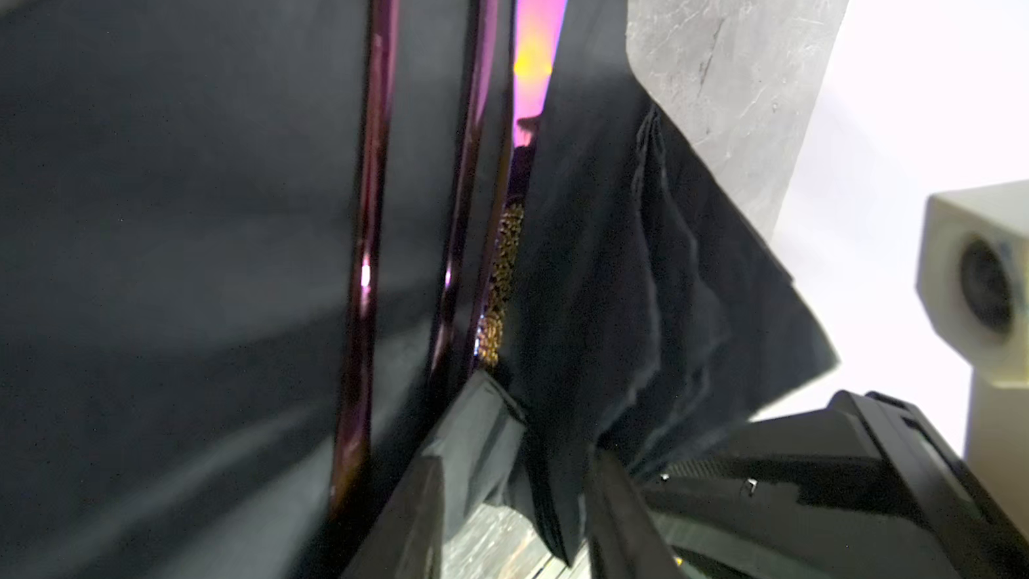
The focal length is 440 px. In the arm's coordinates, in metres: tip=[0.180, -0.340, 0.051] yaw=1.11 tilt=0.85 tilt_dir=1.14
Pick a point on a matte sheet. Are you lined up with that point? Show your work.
Matte sheet: pixel (73, 250)
Where the gripper would land, going straight down: (401, 399)
Offset right in the image ≈ -0.046 m
Offset up in the image ≈ 0.059 m
Image right, in the arm's axes = (cos(yaw), sin(yaw)) = (cos(1.11), sin(1.11)) = (0.445, 0.896)
Image up, in the arm's axes = (-sin(yaw), cos(yaw)) = (-0.896, 0.445)
Move = offset right × image right + offset up × image up = -0.046 × (0.445, 0.896) + 0.059 × (-0.896, 0.445) = (-0.073, -0.015) m
Target = tip + move = (0.180, -0.340) + (-0.073, -0.015) = (0.107, -0.355) m
Length of the move = √((-0.073)² + (-0.015)²) = 0.075 m
Lined up (within 0.02 m)? 0.075 ≥ 0.02, so no
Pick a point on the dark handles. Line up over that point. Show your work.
Dark handles: pixel (369, 183)
Where the gripper would land, going straight down: (401, 399)
Offset right in the image ≈ -0.003 m
Offset up in the image ≈ 0.057 m
Image right, in the arm's axes = (cos(yaw), sin(yaw)) = (cos(1.11), sin(1.11)) = (0.445, 0.896)
Image up, in the arm's axes = (-sin(yaw), cos(yaw)) = (-0.896, 0.445)
Move = offset right × image right + offset up × image up = -0.003 × (0.445, 0.896) + 0.057 × (-0.896, 0.445) = (-0.052, 0.023) m
Target = tip + move = (0.180, -0.340) + (-0.052, 0.023) = (0.128, -0.317) m
Length of the move = √((-0.052)² + 0.023²) = 0.057 m
Lined up before moving (within 0.02 m)? 0.057 ≥ 0.02, so no
